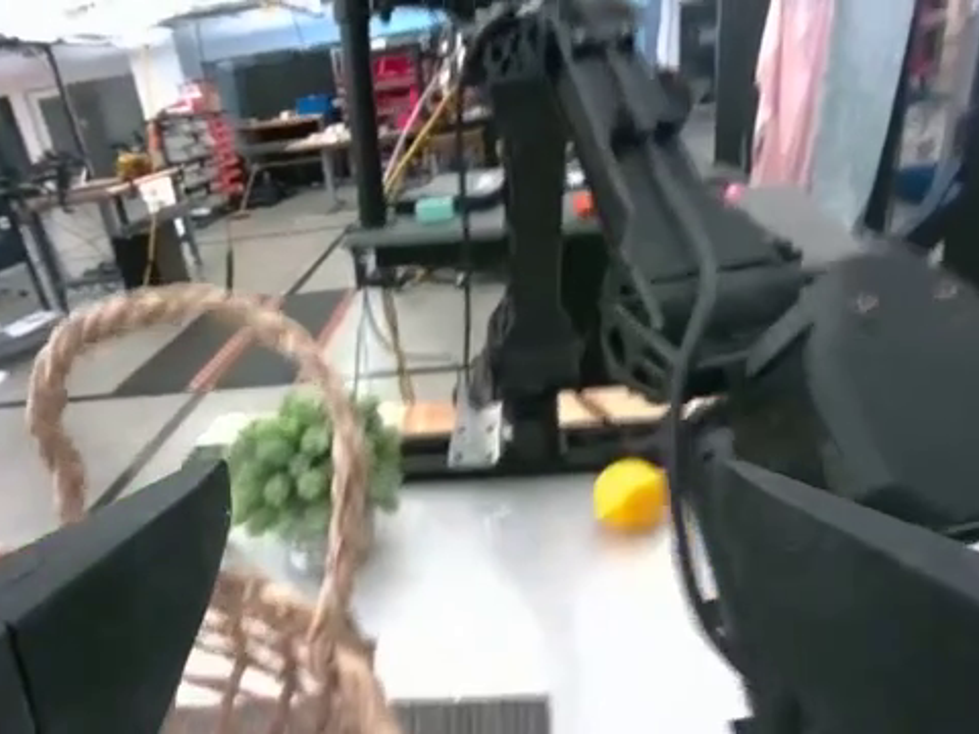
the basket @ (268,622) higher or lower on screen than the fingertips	lower
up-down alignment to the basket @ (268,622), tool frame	0.12 m down
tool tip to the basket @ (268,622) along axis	0.11 m
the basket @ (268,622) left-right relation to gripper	left
